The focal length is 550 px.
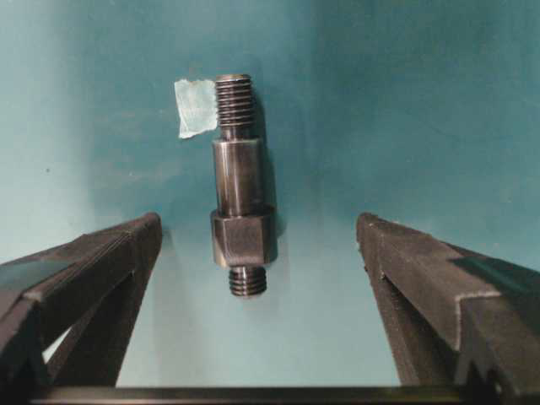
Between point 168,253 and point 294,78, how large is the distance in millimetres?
67

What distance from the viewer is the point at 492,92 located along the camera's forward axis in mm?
163

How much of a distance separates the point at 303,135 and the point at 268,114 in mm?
12

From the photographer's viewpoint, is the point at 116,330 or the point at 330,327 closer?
the point at 116,330

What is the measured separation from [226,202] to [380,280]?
0.160ft

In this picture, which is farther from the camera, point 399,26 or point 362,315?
point 362,315

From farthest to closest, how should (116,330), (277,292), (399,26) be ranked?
(277,292), (399,26), (116,330)

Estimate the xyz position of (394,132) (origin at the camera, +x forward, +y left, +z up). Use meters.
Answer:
(0.166, -0.039, 0.024)

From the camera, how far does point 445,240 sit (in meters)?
0.177

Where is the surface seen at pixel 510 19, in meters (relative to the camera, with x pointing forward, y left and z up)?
(0.157, -0.070, 0.055)

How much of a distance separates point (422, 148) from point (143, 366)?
11.7cm

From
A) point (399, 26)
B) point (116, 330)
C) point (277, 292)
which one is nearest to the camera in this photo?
point (116, 330)

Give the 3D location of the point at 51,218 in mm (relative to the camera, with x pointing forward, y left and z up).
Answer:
(170, 67, -3)

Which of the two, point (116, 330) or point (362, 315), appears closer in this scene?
point (116, 330)

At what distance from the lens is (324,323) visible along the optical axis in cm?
18.5

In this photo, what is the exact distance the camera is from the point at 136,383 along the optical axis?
0.620 ft

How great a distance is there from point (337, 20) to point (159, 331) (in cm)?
11.3

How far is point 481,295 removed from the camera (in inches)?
3.43

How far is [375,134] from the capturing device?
16.6 cm

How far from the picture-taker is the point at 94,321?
0.126m

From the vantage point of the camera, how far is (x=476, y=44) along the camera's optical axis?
159 millimetres

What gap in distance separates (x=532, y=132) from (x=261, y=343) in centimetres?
11.0

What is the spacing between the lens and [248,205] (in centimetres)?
15.8
